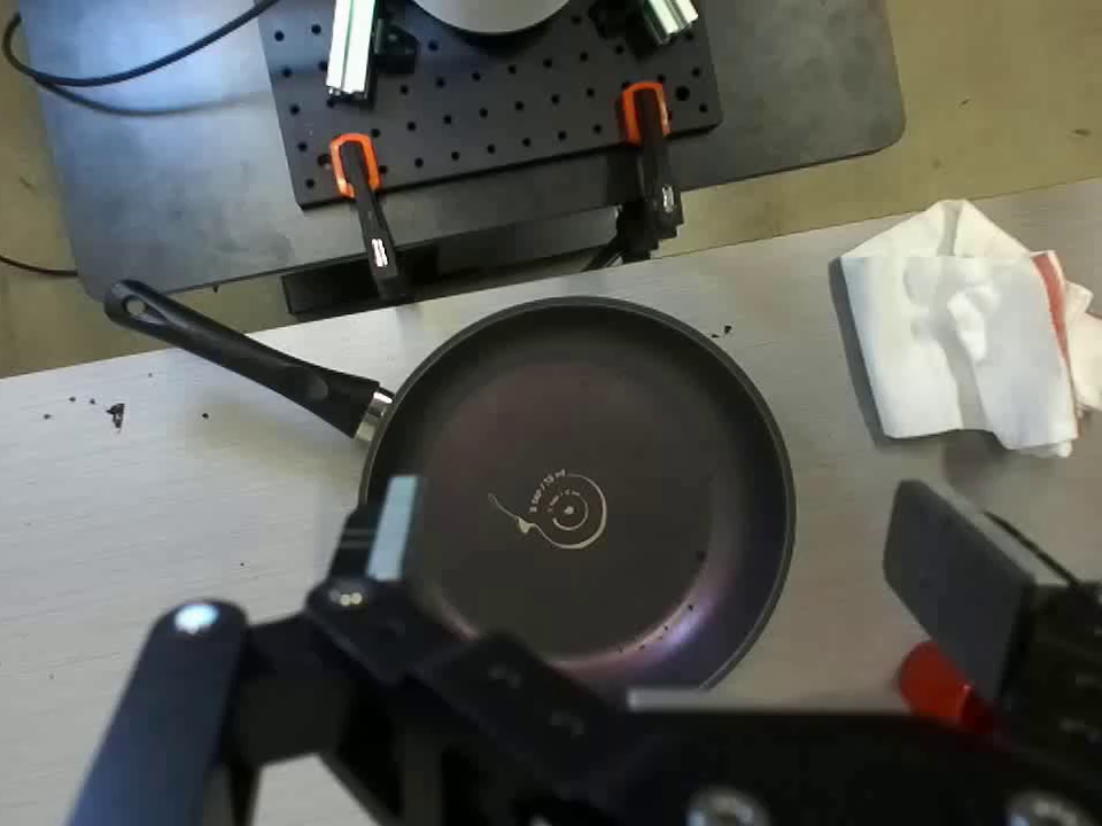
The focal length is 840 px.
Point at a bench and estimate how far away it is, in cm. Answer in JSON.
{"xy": [106, 504], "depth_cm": 64.9}
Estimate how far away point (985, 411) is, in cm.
65.3
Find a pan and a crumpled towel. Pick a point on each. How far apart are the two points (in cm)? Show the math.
Pan: at (582, 460), depth ~ 65.5 cm
Crumpled towel: at (956, 333), depth ~ 66.5 cm
Offset in the image plane ~ 31.3 cm
Depth offset = 66.5 - 65.5 = 1.0 cm
Total distance = sqrt(offset in the image plane**2 + depth offset**2) = sqrt(31.3**2 + 1.0**2) = 31.3 cm
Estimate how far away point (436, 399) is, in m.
0.64
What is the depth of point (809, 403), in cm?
66.6
